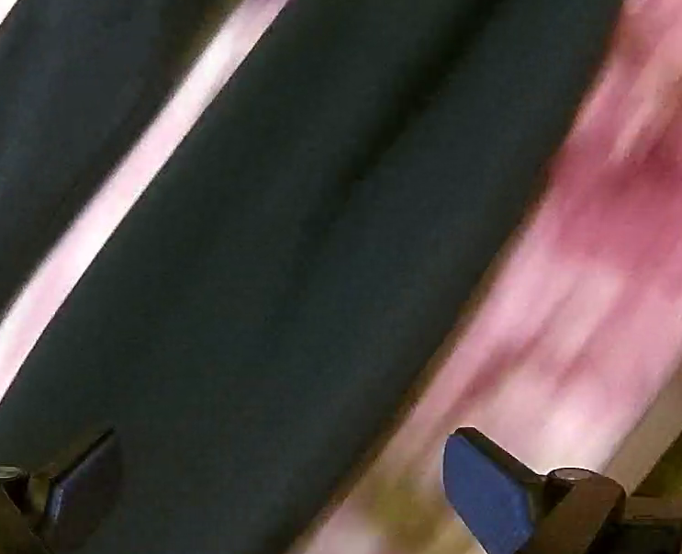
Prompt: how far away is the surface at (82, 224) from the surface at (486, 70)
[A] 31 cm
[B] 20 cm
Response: B

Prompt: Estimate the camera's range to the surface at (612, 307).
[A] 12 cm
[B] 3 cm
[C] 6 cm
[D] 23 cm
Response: D

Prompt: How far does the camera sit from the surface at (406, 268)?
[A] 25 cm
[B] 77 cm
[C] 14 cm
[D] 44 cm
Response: A

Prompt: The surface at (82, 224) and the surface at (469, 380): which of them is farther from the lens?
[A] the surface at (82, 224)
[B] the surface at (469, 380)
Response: A

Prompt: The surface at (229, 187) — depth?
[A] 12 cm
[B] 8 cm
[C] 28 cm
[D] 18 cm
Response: C

